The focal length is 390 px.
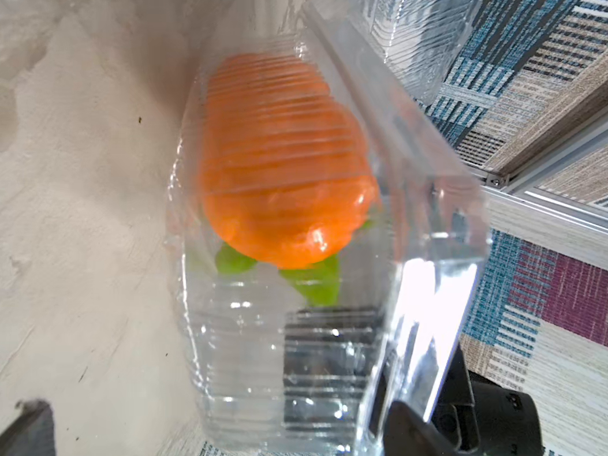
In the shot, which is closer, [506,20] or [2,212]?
[2,212]

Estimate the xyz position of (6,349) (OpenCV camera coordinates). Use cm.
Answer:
(-10.8, 4.2, 12.5)

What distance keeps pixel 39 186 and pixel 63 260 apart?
3.7 cm

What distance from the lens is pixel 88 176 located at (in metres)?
0.134

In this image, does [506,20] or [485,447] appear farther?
[506,20]

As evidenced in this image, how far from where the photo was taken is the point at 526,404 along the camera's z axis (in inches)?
12.04

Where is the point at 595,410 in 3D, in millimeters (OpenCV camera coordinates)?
(492, 295, 831)

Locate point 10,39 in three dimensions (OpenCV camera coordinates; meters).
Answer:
(-0.076, -0.046, 0.084)

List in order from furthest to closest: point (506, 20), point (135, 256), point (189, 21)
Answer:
point (506, 20), point (135, 256), point (189, 21)

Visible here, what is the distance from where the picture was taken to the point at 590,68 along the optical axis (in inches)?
22.66

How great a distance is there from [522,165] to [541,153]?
0.223 ft

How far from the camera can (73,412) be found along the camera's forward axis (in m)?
0.193

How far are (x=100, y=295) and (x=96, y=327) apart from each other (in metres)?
0.019

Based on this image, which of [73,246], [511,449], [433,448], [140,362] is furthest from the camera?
[511,449]

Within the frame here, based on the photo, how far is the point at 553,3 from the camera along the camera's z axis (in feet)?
1.639

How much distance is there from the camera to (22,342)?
132 mm

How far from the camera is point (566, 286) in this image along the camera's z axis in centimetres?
87.7

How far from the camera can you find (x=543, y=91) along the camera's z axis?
2.102ft

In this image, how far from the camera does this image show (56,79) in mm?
103

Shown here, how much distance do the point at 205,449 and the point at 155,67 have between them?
2.786 feet

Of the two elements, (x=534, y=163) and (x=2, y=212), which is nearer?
(x=2, y=212)

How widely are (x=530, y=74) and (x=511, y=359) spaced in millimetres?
496

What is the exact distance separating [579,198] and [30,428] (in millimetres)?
981
